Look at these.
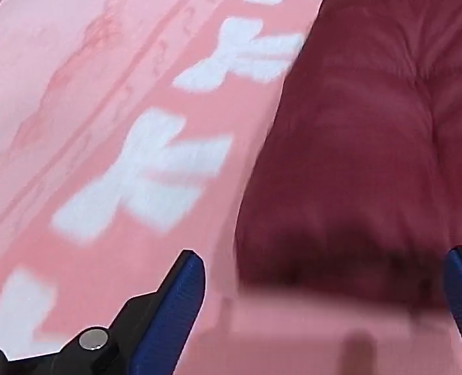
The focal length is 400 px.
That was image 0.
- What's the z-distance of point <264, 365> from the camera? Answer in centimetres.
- 15.2 centimeters
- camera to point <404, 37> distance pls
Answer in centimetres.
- 18.0 centimeters
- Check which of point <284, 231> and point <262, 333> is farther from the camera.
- point <262, 333>
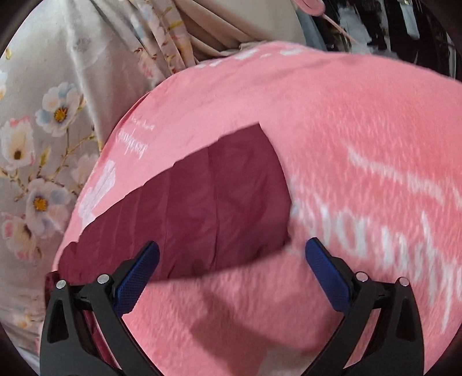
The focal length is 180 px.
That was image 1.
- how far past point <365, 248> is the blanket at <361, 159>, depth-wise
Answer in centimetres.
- 2.9 centimeters
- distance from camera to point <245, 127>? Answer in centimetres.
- 18.6 centimeters
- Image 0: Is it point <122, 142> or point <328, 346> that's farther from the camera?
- point <122, 142>
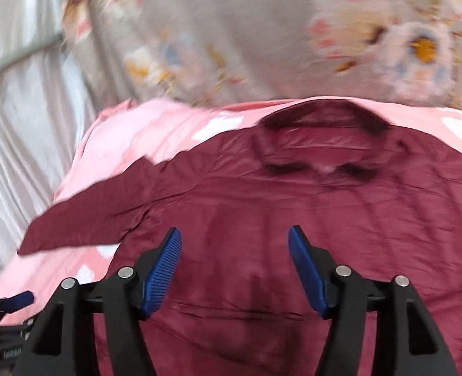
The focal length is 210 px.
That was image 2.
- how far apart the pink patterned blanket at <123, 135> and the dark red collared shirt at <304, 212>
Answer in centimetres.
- 41.2 centimeters
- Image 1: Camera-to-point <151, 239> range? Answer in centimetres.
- 17.8 centimeters
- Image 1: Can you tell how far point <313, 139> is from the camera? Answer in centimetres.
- 14.7 centimeters
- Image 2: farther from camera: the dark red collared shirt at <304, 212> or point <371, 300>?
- the dark red collared shirt at <304, 212>
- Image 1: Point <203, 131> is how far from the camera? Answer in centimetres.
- 25.1 centimeters
